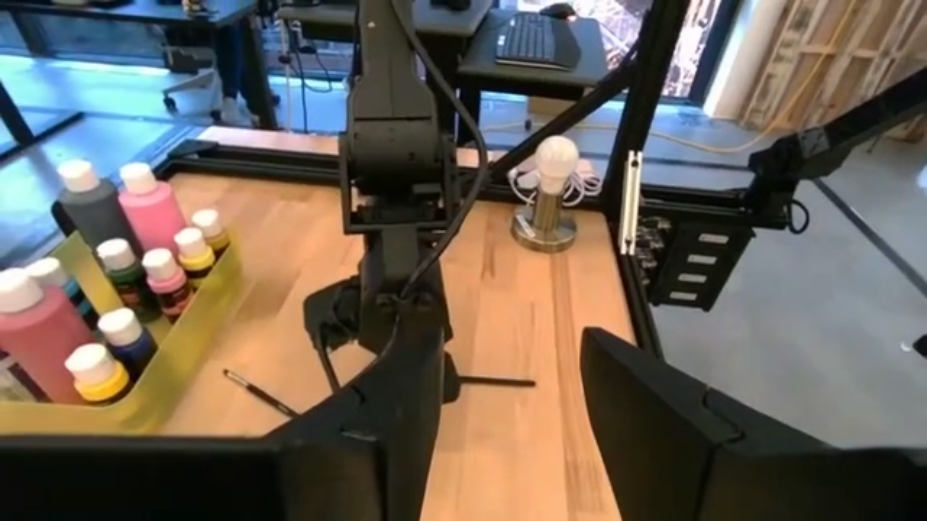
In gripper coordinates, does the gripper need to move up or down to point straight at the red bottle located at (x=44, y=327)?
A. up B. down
B.
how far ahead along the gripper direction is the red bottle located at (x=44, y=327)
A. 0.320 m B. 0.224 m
B.
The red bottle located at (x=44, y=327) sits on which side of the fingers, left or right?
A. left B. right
A.
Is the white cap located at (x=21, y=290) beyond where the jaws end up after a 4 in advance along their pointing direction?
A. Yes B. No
A.
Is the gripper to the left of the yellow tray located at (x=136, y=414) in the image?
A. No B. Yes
A.
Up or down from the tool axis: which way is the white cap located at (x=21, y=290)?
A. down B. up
A.
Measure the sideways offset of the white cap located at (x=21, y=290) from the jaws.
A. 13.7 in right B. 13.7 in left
B.
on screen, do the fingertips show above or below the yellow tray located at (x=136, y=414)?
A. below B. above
B.
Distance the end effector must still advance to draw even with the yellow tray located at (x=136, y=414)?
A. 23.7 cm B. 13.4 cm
A.
